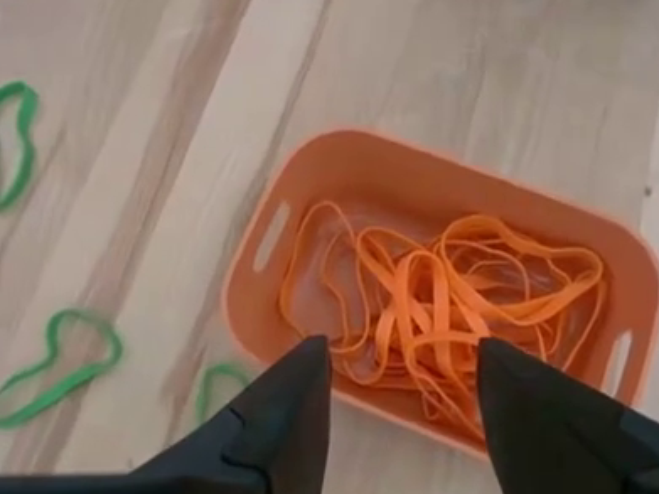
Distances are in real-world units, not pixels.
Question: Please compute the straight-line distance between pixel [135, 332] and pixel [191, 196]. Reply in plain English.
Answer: 74 mm or so.

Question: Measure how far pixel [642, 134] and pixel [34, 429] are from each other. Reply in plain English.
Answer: Roughly 333 mm in a straight line.

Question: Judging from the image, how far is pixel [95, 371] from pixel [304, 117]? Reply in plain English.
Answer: Approximately 165 mm.

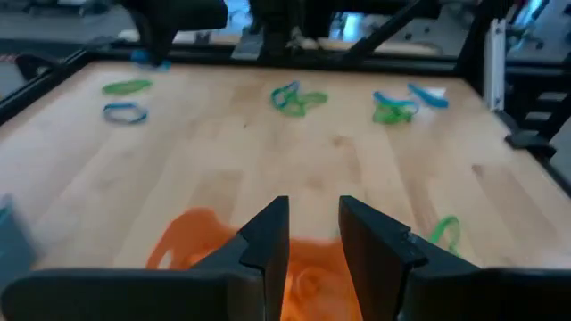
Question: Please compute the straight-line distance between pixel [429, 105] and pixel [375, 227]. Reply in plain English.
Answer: 451 mm or so.

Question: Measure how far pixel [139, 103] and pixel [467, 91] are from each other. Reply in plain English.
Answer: Roughly 551 mm in a straight line.

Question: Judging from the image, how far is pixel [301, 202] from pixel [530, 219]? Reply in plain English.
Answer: Approximately 239 mm.

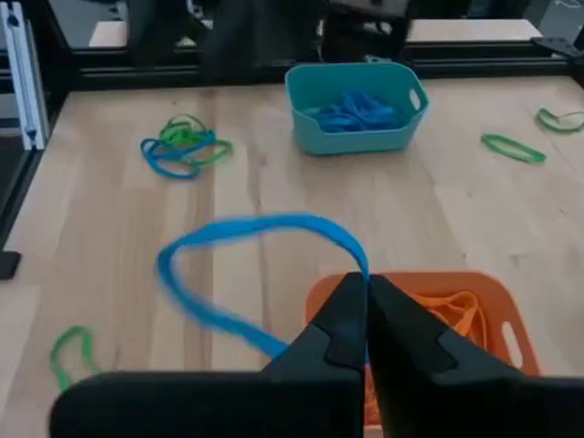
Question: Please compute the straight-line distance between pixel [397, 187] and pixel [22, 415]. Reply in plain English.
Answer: 368 mm or so.

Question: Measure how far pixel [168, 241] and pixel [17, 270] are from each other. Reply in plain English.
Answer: Roughly 124 mm in a straight line.

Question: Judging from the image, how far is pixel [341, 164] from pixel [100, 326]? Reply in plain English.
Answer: Approximately 280 mm.

